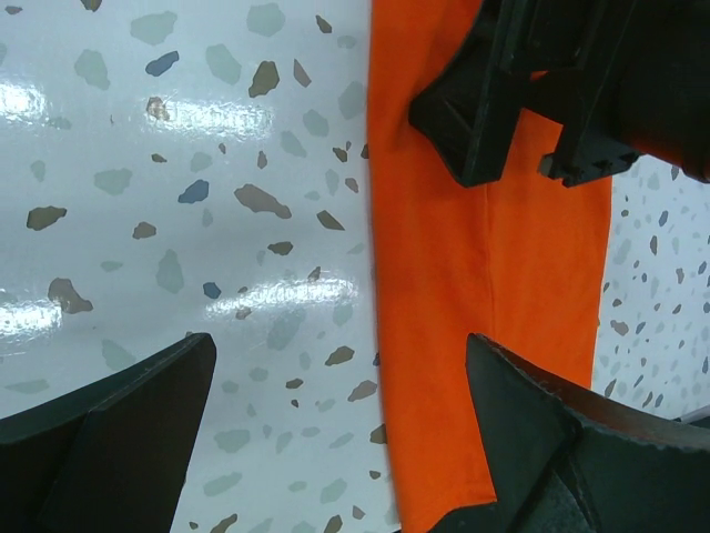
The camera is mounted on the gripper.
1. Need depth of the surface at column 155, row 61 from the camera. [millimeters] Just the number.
190
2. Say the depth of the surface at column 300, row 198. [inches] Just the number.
9.1
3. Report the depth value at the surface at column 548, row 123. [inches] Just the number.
11.6
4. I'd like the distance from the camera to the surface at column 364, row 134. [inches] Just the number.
9.5
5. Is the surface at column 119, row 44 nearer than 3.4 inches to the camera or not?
No
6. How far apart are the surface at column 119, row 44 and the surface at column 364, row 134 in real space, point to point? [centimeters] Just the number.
12.3
